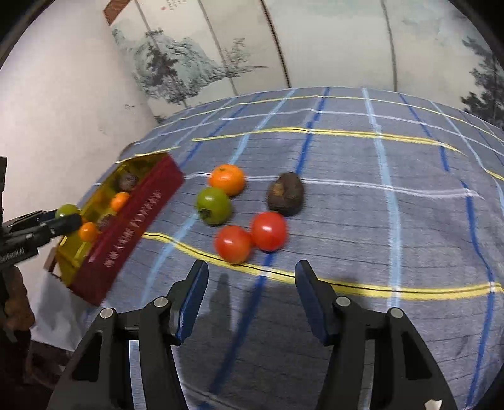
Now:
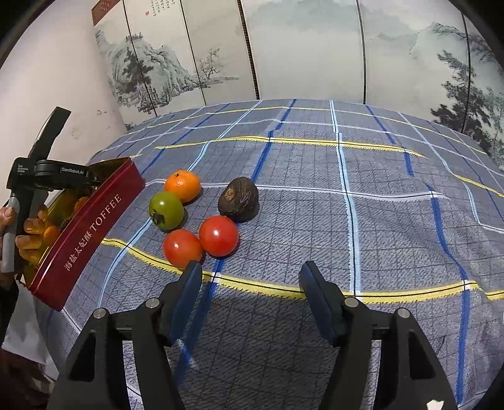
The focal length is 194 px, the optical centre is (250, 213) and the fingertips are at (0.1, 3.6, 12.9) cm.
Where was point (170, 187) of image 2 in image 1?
[215, 182]
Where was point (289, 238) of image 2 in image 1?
[336, 233]
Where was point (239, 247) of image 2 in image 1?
[288, 241]
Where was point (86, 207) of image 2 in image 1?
[127, 204]
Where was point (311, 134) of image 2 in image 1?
[349, 125]
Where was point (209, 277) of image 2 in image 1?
[260, 271]
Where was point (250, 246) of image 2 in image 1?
[298, 240]
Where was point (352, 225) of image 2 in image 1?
[393, 222]
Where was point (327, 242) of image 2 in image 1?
[370, 237]
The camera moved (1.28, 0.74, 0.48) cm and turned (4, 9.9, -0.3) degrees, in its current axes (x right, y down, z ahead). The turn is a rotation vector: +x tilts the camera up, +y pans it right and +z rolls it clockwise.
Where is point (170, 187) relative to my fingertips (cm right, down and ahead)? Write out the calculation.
Match in image 1: (215, 182)
Lens distortion: too large to triangulate
Estimated depth ≈ 19.0 cm
Right of the camera ≈ -8.3 cm
Down from the camera ≈ -2.7 cm
Offset = (right, down, depth) - fingertips = (-8.3, -2.7, 19.0) - (0.1, 3.6, 12.9) = (-8.4, -6.3, 6.1) cm
Would closing now pinch that exact spot? no
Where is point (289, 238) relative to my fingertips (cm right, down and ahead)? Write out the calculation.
Match in image 1: (336, 233)
Lens distortion: too large to triangulate
Estimated depth ≈ 15.3 cm
Right of the camera = (x - centre x) * depth / focal length = (289 - 250) * 15.3 / 194 = 3.1 cm
Down from the camera = (y - centre y) * depth / focal length = (238 - 213) * 15.3 / 194 = 2.0 cm
Offset = (right, down, depth) - fingertips = (3.1, 2.0, 15.3) - (0.1, 3.6, 12.9) = (3.0, -1.6, 2.4) cm
Would closing now pinch that exact spot? no
